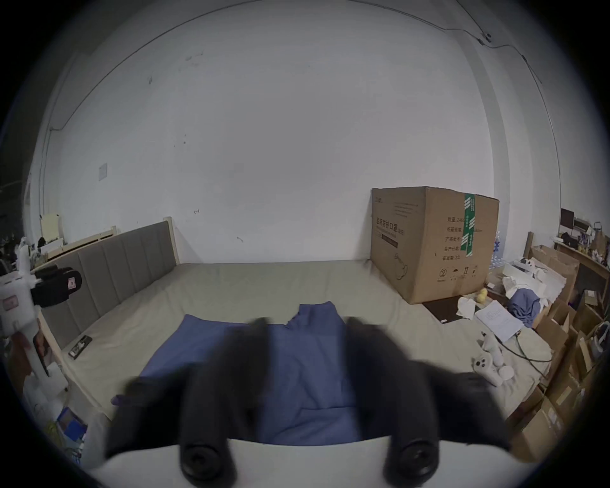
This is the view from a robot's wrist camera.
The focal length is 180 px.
Question: What's farther from the viewpoint: the spot at pixel [245, 277] or the spot at pixel [368, 242]?
Answer: spot at pixel [368, 242]

Question: For this image, determine the depth of the spot at pixel [213, 184]. (Unit: inches) Just the number.
Answer: 44

Question: distance from camera to the spot at pixel [304, 235] (inches)? Just the number.
Answer: 48

Question: I'd like the distance from the camera to the spot at pixel [199, 270]. (Unit: inches) Just the number.
Answer: 43

